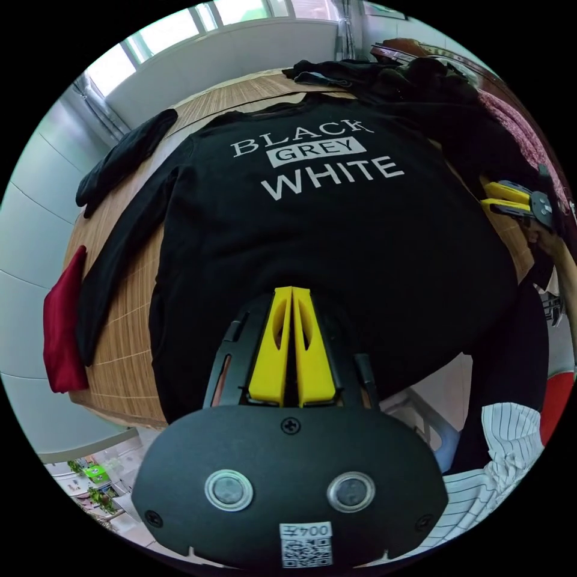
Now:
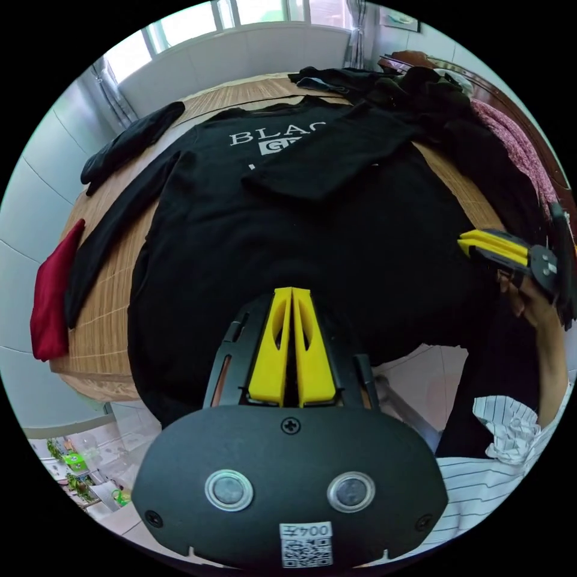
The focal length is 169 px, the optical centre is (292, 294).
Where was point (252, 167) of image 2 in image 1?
[265, 184]
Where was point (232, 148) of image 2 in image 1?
[237, 160]
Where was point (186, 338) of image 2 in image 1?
hidden
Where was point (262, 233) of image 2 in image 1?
[290, 268]
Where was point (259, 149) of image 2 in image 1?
[268, 160]
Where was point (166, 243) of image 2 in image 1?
[180, 285]
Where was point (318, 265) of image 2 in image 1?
[356, 303]
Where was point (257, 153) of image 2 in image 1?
[267, 165]
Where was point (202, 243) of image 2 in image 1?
[223, 284]
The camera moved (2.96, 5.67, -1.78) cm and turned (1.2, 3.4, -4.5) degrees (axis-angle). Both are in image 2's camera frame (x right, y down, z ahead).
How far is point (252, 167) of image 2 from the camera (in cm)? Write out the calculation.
Match in image 1: (265, 184)
Lens distortion: too large to triangulate
Depth by eye ≈ 26.0 cm
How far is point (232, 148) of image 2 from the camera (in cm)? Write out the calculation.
Match in image 1: (237, 160)
Lens distortion: too large to triangulate
Depth by eye ≈ 28.1 cm
